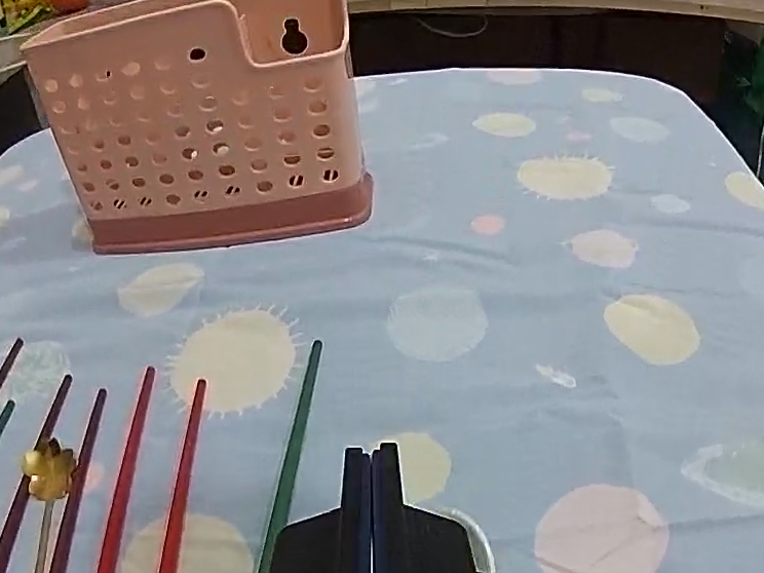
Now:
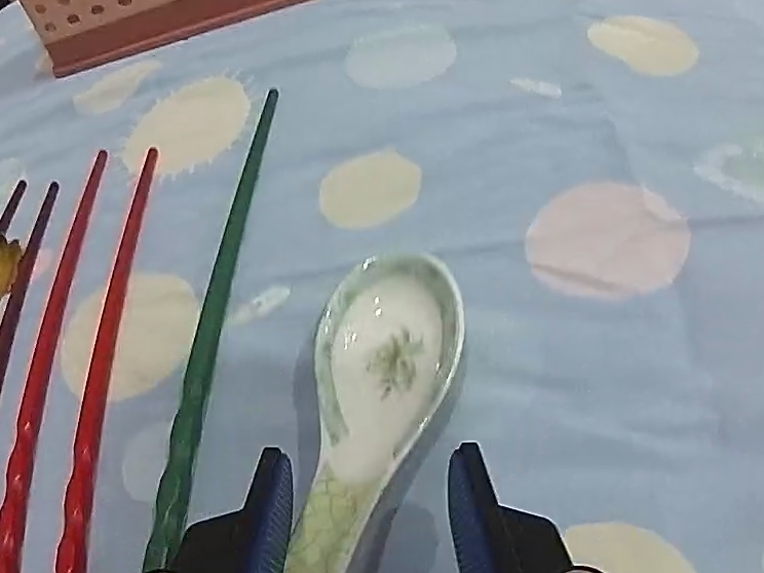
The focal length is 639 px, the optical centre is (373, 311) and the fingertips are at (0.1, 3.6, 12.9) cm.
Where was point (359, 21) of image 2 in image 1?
[399, 271]
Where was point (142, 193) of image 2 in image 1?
[193, 428]
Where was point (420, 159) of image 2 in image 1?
[450, 444]
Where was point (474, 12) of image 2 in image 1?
[504, 277]
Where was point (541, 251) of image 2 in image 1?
[547, 546]
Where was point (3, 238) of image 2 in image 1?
[55, 443]
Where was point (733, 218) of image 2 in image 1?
[708, 520]
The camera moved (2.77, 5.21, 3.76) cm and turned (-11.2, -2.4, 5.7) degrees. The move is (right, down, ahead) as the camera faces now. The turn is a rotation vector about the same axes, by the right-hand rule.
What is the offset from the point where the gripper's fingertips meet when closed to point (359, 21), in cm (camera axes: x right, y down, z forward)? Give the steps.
Match in image 1: (399, 271)
Lens distortion: too large to triangulate
Depth: about 28.7 cm
Right of the camera: about -0.6 cm
Down from the camera: about -14.1 cm
From the fingertips = (right, down, depth) - fingertips = (-0.6, -14.1, 28.7) - (0.1, 3.6, 12.9) = (-0.7, -17.7, 15.8) cm
Is that point where the fingertips would close? no
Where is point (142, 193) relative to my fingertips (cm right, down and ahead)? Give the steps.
Match in image 1: (193, 428)
Lens distortion: too large to triangulate
Depth: about 23.9 cm
Right of the camera: about -9.2 cm
Down from the camera: about -4.7 cm
From the fingertips = (right, down, depth) - fingertips = (-9.2, -4.7, 23.9) - (0.1, 3.6, 12.9) = (-9.3, -8.3, 11.0) cm
Is that point where the fingertips would close? no
